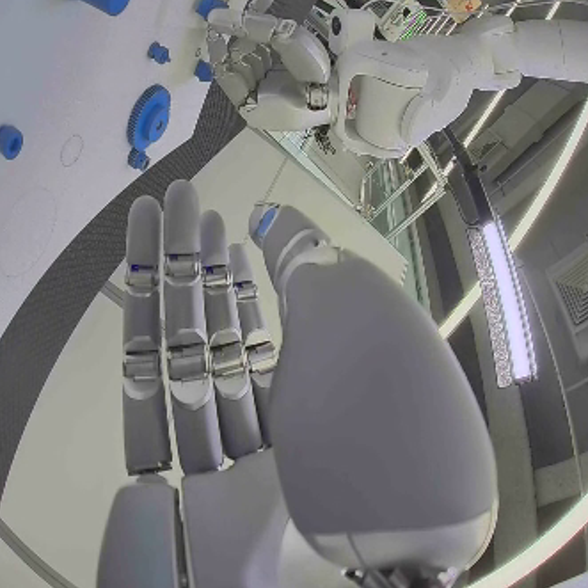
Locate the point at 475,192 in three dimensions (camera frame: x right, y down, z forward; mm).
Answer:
(541, -250, 575)

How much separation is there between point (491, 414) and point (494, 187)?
9.142ft

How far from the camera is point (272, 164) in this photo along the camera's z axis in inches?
51.19

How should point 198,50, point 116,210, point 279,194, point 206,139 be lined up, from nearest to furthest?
point 198,50 < point 116,210 < point 206,139 < point 279,194

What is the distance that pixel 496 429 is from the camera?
1599 mm

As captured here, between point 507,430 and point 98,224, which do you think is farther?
point 507,430

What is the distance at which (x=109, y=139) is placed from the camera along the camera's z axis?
0.176 meters

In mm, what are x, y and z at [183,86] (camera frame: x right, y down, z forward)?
(-144, -215, 250)

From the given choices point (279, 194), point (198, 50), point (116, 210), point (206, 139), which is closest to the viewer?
point (198, 50)

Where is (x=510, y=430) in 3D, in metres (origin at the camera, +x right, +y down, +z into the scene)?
(1.919, 0.966, 1.462)

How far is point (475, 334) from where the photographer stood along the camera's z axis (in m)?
2.008

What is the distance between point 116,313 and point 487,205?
1284 mm

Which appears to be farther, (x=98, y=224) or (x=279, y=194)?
(x=279, y=194)

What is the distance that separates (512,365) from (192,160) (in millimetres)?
841

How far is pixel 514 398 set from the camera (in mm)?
1491

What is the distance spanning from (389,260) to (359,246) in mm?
225

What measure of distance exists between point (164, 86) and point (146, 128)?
0.157 feet

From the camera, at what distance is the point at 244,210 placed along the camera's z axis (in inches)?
50.85

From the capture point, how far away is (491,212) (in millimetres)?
529

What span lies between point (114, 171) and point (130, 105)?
6.5 cm

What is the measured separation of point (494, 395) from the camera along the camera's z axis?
5.529 feet

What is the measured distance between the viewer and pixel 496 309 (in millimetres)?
495
